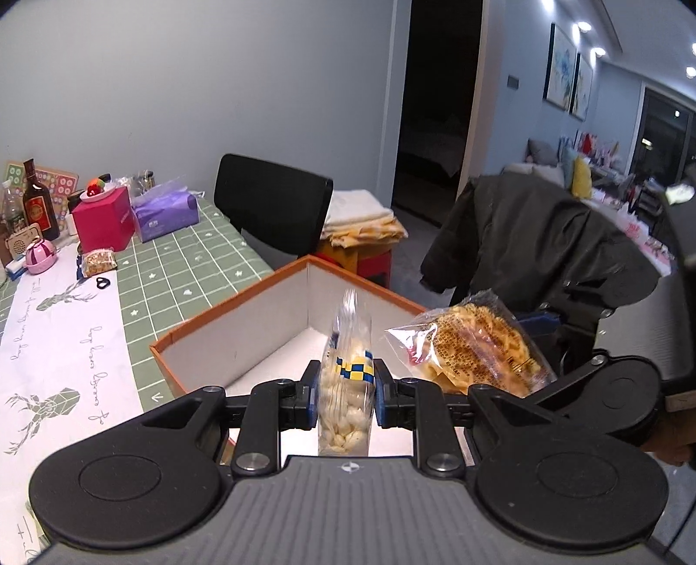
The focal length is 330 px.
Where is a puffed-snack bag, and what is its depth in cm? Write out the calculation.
Position in the image: (347, 391)
Edge pixels: (320, 371), (372, 373)
Size in pixels = √((372 - 320)² + (373 - 371)²) = 52 px
Physical size ≈ 2.1 cm
Distance = focal length · physical size / size in pixels = 330 · 2.1 / 52 = 13.3 cm
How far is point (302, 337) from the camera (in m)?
0.428
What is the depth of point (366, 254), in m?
1.038
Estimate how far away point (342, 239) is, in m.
0.971
